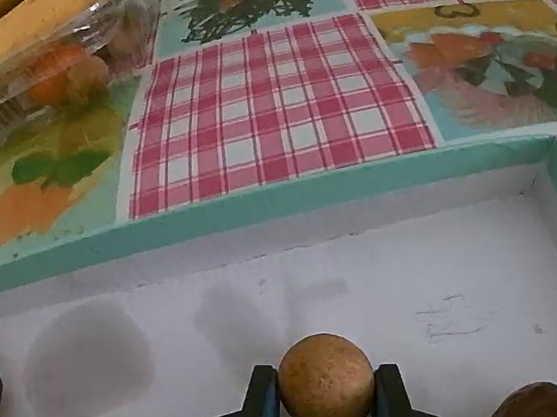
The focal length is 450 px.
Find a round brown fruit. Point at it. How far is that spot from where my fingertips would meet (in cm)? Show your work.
Where the fingertips would meet: pixel (323, 387), depth ≈ 12.9 cm
Round brown fruit: pixel (324, 373), depth ≈ 11.2 cm
Ahead = object depth − fingertip depth = 11.2 − 12.9 = -1.7 cm
Right of the fingertips ≈ 0.0 cm
Down from the fingertips ≈ -0.9 cm
Total distance = √(ahead² + right² + down²) = √((-1.7)² + 0.0² + (-0.9)²) = 1.9 cm
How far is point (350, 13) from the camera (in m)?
0.23
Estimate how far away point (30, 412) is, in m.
0.14
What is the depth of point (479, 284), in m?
0.14
